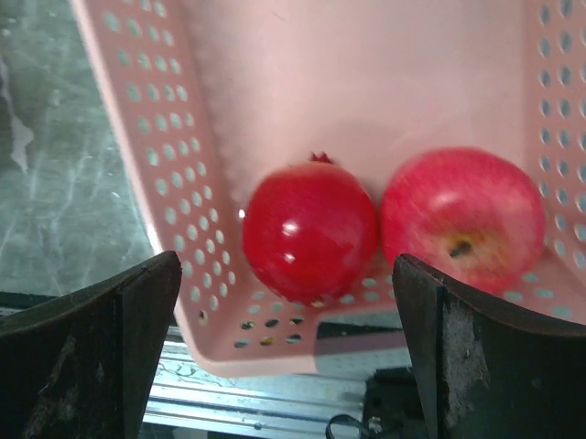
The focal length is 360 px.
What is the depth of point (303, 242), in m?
0.175
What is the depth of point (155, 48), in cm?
18.2
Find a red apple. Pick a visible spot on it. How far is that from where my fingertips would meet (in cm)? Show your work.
Where the fingertips would meet: pixel (292, 257), depth ~ 14.9 cm
Red apple: pixel (461, 209), depth ~ 16.5 cm
Ahead = object depth - fingertip depth = 16.5 - 14.9 = 1.6 cm
Right of the fingertips ~ 7.7 cm
Down from the fingertips ~ -2.0 cm
Total distance = sqrt(ahead**2 + right**2 + down**2) = sqrt(1.6**2 + 7.7**2 + (-2.0)**2) = 8.1 cm
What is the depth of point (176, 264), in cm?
14.6
